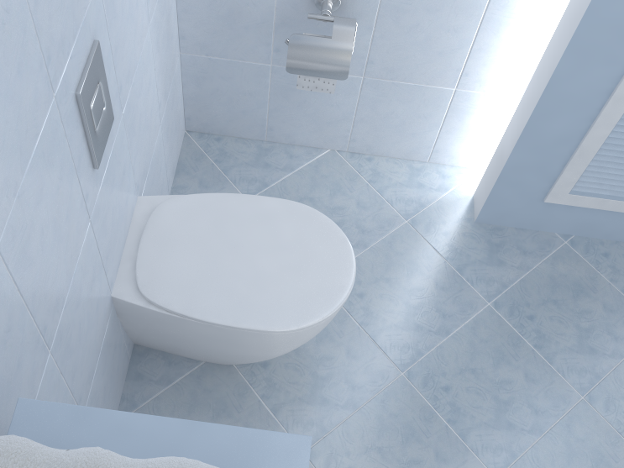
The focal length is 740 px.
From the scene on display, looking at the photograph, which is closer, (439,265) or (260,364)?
(260,364)

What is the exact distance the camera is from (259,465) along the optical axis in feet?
2.90

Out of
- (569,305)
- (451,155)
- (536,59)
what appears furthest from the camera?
(451,155)

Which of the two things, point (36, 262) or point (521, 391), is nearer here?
point (36, 262)

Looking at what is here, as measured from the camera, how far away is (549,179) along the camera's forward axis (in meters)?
2.01

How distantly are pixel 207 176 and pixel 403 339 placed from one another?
0.75 metres

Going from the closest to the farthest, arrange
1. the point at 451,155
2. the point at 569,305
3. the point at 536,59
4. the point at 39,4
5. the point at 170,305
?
the point at 39,4 < the point at 170,305 < the point at 536,59 < the point at 569,305 < the point at 451,155

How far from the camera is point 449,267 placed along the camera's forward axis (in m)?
2.13

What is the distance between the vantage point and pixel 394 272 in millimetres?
2100

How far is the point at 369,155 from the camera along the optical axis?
7.57 feet

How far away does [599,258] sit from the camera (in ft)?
7.19

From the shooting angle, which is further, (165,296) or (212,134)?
(212,134)

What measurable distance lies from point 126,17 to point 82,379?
2.28 ft

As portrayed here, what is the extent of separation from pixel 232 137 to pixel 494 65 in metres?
0.81

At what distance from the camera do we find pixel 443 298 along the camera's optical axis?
2.07m

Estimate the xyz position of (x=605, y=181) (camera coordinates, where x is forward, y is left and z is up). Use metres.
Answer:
(1.99, -0.77, 0.14)

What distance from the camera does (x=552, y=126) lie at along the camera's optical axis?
183 cm

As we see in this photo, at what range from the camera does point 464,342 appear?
2011 mm

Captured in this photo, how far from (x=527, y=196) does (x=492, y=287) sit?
10.7 inches

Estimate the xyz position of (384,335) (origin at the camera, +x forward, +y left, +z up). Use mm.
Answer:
(1998, -192, -270)

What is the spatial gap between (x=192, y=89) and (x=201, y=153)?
21cm

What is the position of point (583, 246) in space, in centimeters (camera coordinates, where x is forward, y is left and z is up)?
(221, -79, -4)

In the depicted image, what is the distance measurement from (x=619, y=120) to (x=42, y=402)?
4.80 feet
